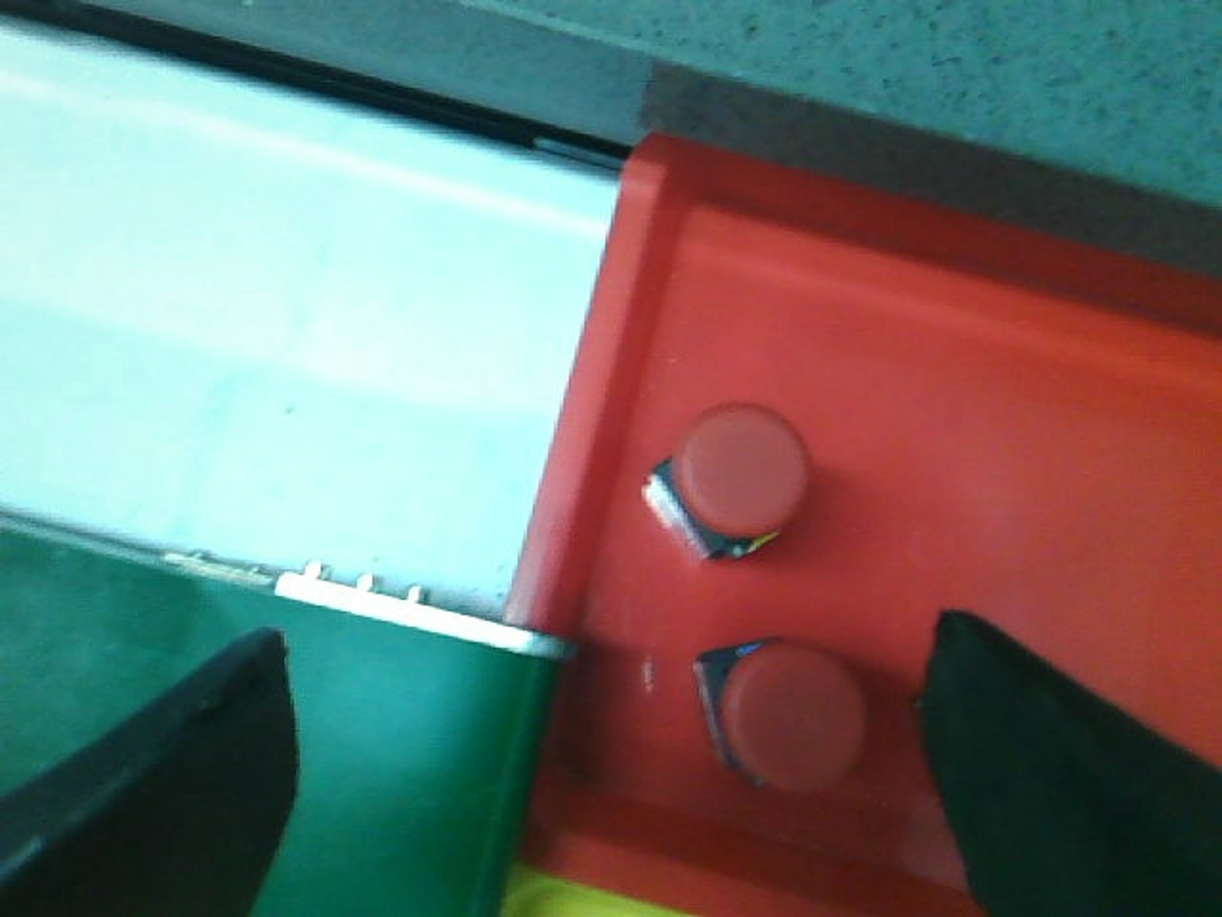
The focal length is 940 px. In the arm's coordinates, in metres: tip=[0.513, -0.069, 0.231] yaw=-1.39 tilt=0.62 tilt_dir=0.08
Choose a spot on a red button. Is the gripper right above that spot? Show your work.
Red button: pixel (739, 459)
Where the gripper would land: (583, 692)
Error right in the image ≈ 0.040 m
Error up in the image ≈ 0.060 m
Image right, in the arm's axes = (cos(yaw), sin(yaw)) = (cos(-1.39), sin(-1.39)) = (0.180, -0.984)
Image up, in the arm's axes = (-sin(yaw), cos(yaw)) = (0.984, 0.180)
Move = error right * image right + error up * image up = 0.040 * (0.180, -0.984) + 0.060 * (0.984, 0.180) = (0.066, -0.029) m
New position = tip + move = (0.513, -0.069) + (0.066, -0.029) = (0.579, -0.098) m
Length of the move = sqrt(0.066^2 + (-0.029)^2) = 0.072 m
Lined up (within 0.02 m)? 0.072 >= 0.02, so no
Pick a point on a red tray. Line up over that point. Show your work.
Red tray: pixel (1012, 430)
Where the gripper would land: (583, 692)
Error right in the image ≈ 0.153 m
Error up in the image ≈ 0.088 m
Image right, in the arm's axes = (cos(yaw), sin(yaw)) = (cos(-1.39), sin(-1.39)) = (0.180, -0.984)
Image up, in the arm's axes = (-sin(yaw), cos(yaw)) = (0.984, 0.180)
Move = error right * image right + error up * image up = 0.153 * (0.180, -0.984) + 0.088 * (0.984, 0.180) = (0.114, -0.135) m
New position = tip + move = (0.513, -0.069) + (0.114, -0.135) = (0.627, -0.204) m
Length of the move = sqrt(0.114^2 + (-0.135)^2) = 0.177 m
Lined up already (within 0.02 m)? 0.177 >= 0.02, so no
